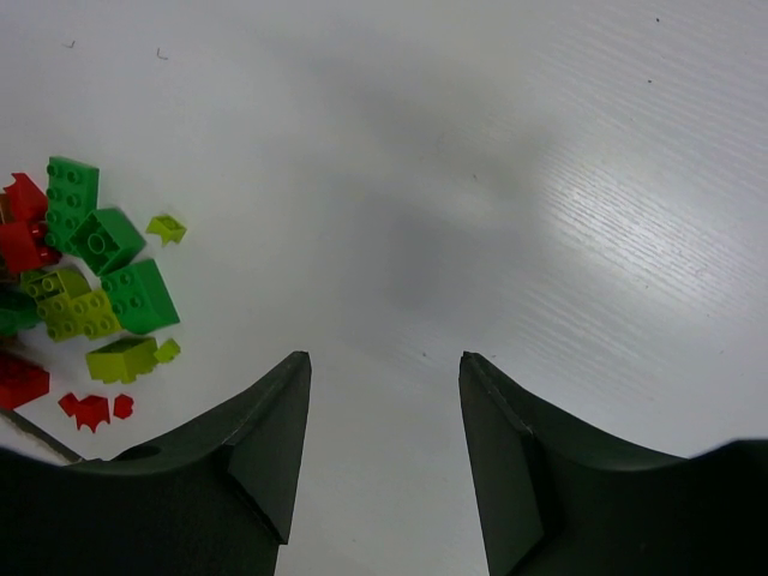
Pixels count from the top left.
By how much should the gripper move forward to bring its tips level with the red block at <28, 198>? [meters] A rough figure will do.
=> About 0.18m.
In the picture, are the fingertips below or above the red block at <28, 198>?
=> The fingertips appear below the red block at <28, 198> in the picture.
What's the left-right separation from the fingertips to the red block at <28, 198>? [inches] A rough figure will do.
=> Approximately 10in to the left.
